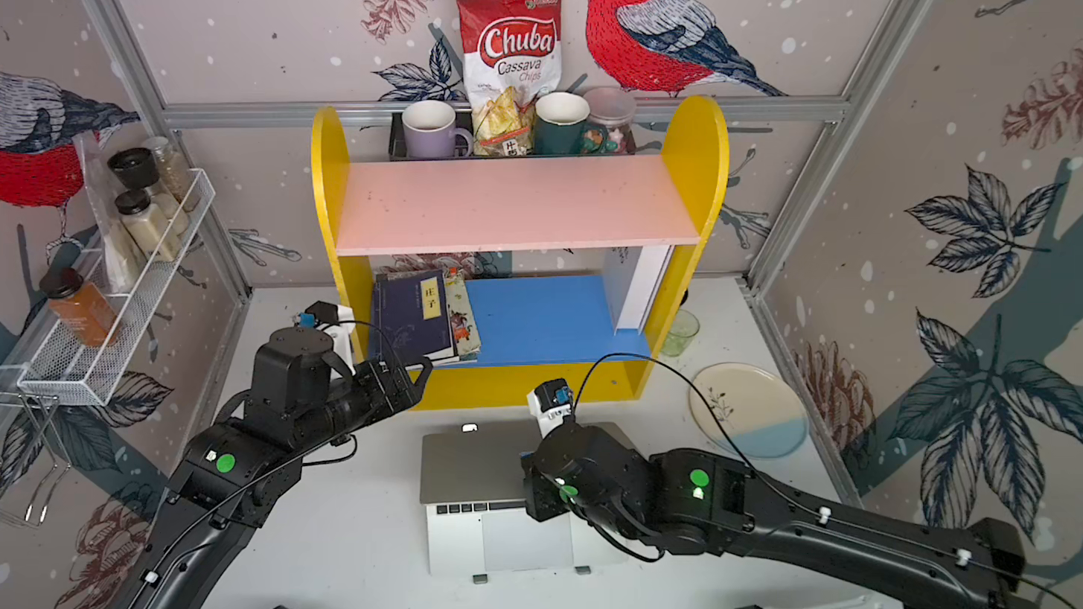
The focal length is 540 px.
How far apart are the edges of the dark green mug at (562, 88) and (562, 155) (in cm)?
10.5
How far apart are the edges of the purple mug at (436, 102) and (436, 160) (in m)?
0.09
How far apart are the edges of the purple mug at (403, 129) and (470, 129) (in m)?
0.10
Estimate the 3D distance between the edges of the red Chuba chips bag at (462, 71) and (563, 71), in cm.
17.3
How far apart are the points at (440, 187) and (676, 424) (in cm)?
61.0
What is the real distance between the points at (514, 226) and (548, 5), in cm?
36.3
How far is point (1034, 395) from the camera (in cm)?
66.4
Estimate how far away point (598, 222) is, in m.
0.75
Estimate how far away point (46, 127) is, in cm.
73.4
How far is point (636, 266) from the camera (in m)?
0.83
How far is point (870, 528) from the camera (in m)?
0.43
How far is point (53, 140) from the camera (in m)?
0.75
